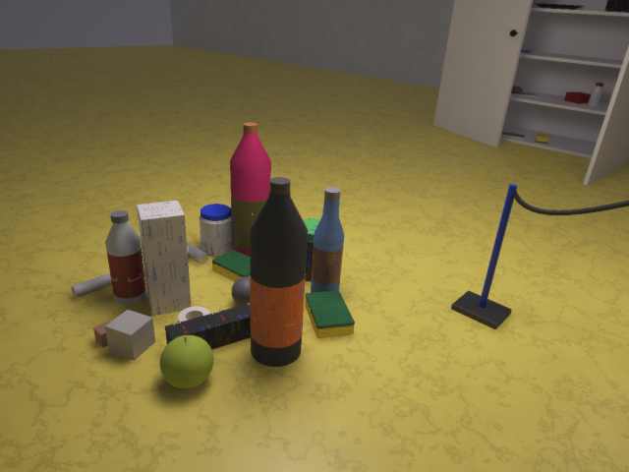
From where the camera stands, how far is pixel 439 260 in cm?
114.6

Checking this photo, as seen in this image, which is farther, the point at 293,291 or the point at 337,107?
the point at 337,107

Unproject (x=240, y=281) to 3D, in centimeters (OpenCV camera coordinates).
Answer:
(-14.3, 8.8, 90.7)

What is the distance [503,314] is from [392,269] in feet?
0.862

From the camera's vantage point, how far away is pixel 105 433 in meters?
0.644

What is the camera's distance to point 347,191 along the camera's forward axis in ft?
5.030

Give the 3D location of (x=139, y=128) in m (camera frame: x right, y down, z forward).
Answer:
(-0.782, -0.480, 2.093)

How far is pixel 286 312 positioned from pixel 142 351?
26.2cm

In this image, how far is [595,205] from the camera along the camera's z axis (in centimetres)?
154.8

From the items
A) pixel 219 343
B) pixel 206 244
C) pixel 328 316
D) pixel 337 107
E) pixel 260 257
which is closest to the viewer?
pixel 260 257

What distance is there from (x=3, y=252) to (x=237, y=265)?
541mm

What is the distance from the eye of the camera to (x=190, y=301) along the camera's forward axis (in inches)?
35.51

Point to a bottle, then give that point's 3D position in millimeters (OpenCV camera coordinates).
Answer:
(125, 261), at (-350, 46, 869)

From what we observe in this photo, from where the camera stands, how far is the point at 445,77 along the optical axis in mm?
2338

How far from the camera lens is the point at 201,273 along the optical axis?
3.371 feet

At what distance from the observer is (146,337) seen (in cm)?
79.1

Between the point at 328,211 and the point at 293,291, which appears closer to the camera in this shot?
the point at 293,291

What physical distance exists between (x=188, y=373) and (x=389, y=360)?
338mm

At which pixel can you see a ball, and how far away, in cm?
(242, 291), 89.6 cm
